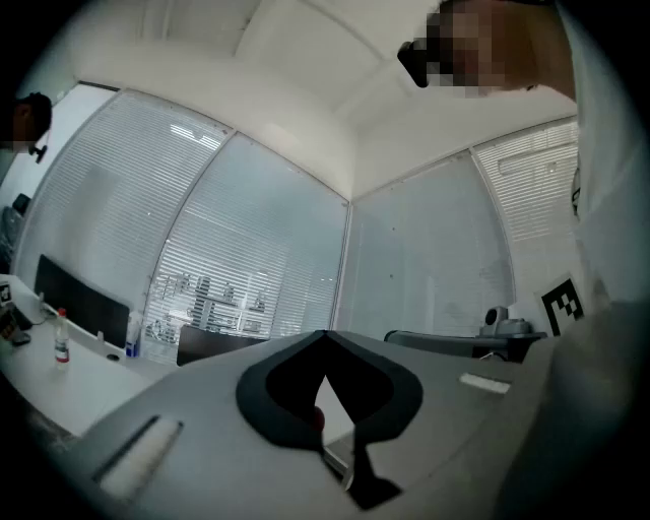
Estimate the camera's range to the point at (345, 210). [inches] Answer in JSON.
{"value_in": 57.6}

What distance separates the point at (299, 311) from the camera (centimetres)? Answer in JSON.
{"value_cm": 101.4}

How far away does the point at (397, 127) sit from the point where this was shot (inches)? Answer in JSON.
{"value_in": 50.9}

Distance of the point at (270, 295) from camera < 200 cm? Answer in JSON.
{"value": true}

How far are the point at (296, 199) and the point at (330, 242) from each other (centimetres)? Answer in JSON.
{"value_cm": 44.3}

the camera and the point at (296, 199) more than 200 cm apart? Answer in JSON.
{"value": false}

